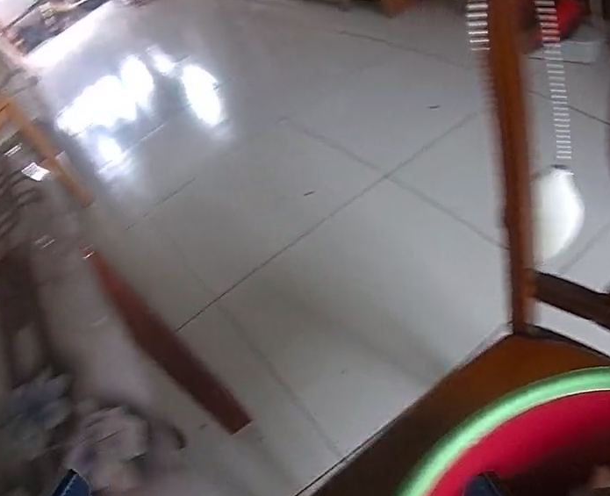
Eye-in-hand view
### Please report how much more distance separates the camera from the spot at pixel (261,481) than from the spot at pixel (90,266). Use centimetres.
57.6 centimetres.

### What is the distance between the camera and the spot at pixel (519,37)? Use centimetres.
40.1 centimetres.

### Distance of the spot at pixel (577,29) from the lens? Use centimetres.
163.0 centimetres.

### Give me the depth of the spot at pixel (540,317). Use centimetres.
61.5 centimetres.

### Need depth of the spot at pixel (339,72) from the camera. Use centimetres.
207.5 centimetres.

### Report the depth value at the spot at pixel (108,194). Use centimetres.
206.7 centimetres.

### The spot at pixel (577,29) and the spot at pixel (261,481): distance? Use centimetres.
175.5 centimetres.

